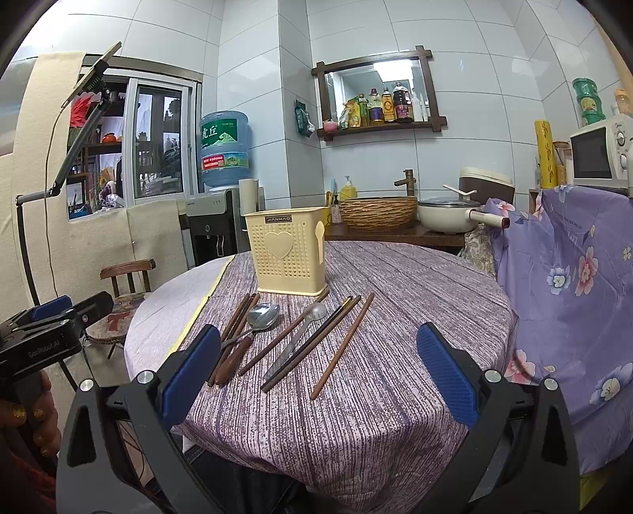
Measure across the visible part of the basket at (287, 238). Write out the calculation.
Real size ≈ 13.5 cm
Opposite edges: (252, 251), (323, 251)
Size in pixels = 323 − 252 = 71 px
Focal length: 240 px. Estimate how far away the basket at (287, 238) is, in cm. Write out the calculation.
Depth = focal length × real size / size in pixels = 240 × 13.5 / 71 = 45.6 cm
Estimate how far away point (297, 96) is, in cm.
115.9
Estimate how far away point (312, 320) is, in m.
0.346
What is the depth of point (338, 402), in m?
0.191
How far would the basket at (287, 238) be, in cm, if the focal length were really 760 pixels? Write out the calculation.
Depth = focal length × real size / size in pixels = 760 × 13.5 / 71 = 144.5 cm
